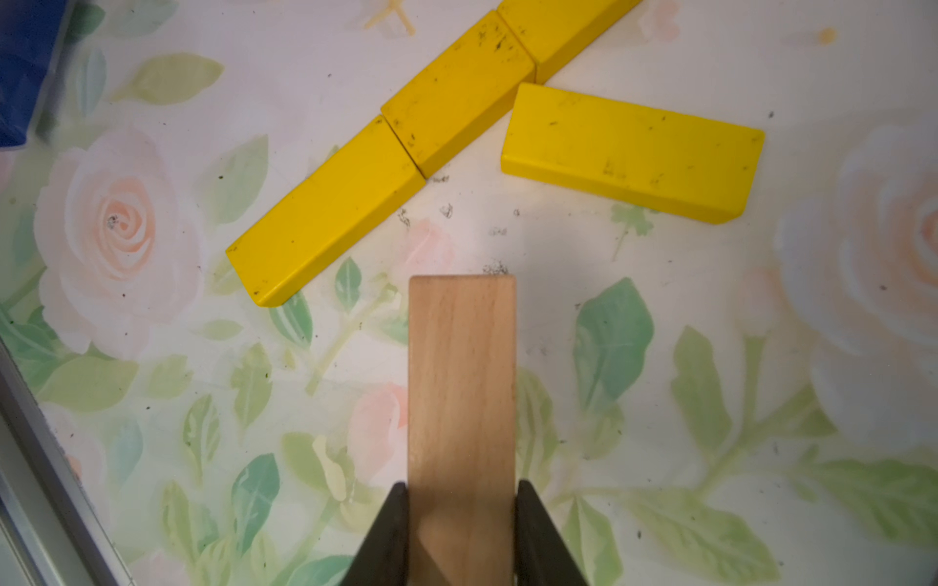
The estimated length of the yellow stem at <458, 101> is 60mm.
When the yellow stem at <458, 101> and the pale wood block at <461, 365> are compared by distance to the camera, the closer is the pale wood block.
